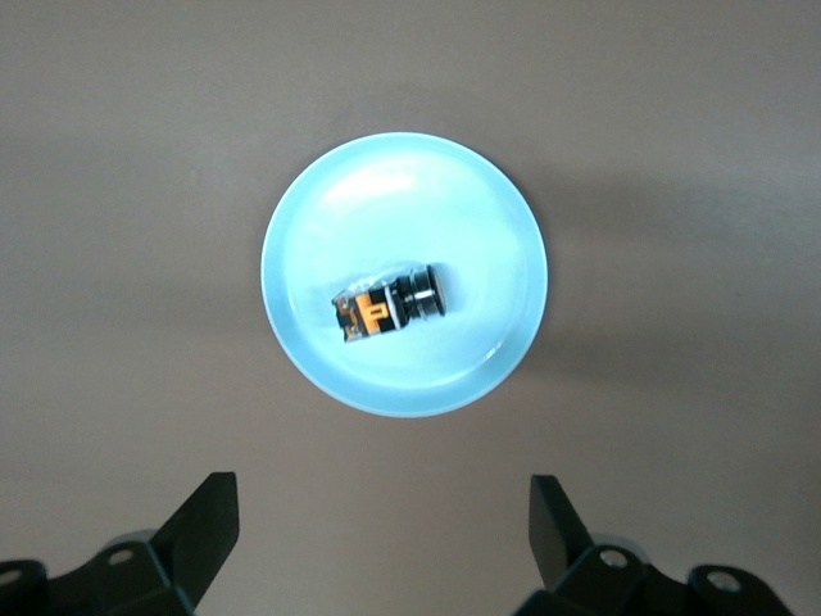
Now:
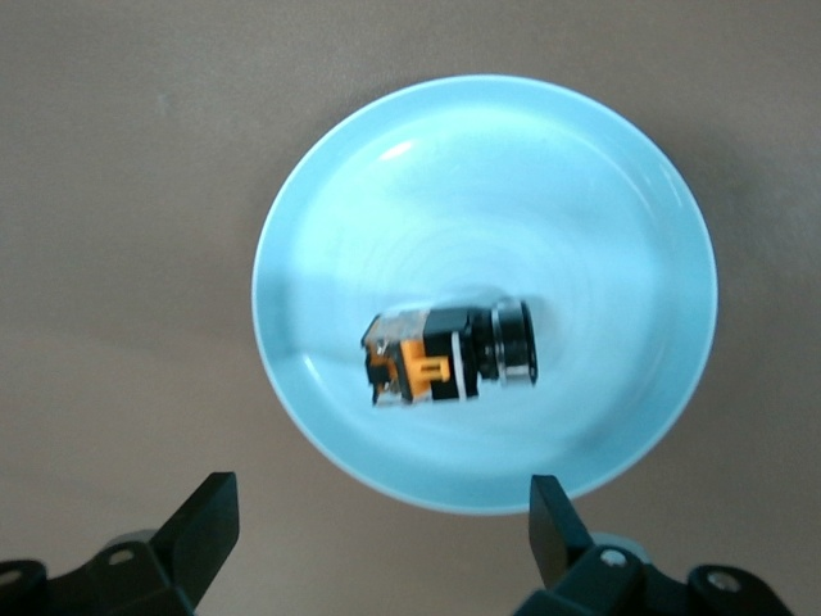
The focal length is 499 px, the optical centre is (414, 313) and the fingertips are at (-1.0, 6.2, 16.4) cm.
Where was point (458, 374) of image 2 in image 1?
[392, 312]
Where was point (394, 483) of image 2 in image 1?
[368, 401]
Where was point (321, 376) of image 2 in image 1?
[312, 337]
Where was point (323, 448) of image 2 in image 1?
[316, 382]
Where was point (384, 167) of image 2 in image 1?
[335, 194]
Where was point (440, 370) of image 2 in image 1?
[381, 311]
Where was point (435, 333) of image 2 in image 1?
[375, 289]
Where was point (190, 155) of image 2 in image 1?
[213, 204]
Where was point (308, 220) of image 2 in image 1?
[291, 233]
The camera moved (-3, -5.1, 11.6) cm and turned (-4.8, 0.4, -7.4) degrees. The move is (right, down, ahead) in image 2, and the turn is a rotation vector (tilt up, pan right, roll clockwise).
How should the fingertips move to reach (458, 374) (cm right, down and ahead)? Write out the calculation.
Match in image 1: (392, 312)
Lens distortion: small
Without the rotation = (392, 312) rotated by (4.8, -0.4, 7.4) degrees = (391, 267)
Disparity in y = 267 − 374 = -107 px
Pixels from centre = 267 − 313 = -46 px
Depth = (focal length × move down − pixels from centre × move ahead) / disparity = (499 × (-5.1) − (-46) × 11.6) / (-107) = (-2544.9 − (-533.6)) / (-107) = -2011.3 / (-107) = 18.8 cm
Right of the camera = (x − centre x) × depth / focal length = (458 − 414) × 18.8 / 499 = 1.7 cm
Down from the camera = (y − centre y) × depth / focal length = (374 − 313) × 18.8 / 499 = 2.3 cm
Offset = (right, down, depth) − fingertips = (1.7, 2.3, 18.8) − (-1.0, 6.2, 16.4) = (2.7, -3.9, 2.4) cm
Between the fingers? no
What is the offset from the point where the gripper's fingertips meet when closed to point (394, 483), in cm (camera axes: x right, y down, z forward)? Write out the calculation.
Match in image 1: (368, 401)
Lens distortion: small
Without the rotation = (368, 401) rotated by (4.8, -0.4, 7.4) degrees = (357, 352)
Disparity in y = 352 − 483 = -131 px
Pixels from centre = 352 − 313 = 39 px
Depth = (focal length × move down − pixels from centre × move ahead) / disparity = (499 × (-5.1) − 39 × 11.6) / (-131) = (-2544.9 − 452.4) / (-131) = -2997.3 / (-131) = 22.9 cm
Right of the camera = (x − centre x) × depth / focal length = (394 − 414) × 22.9 / 499 = -0.9 cm
Down from the camera = (y − centre y) × depth / focal length = (483 − 313) × 22.9 / 499 = 7.8 cm
Offset = (right, down, depth) − fingertips = (-0.9, 7.8, 22.9) − (-1.0, 6.2, 16.4) = (0.1, 1.6, 6.5) cm
Between the fingers? no
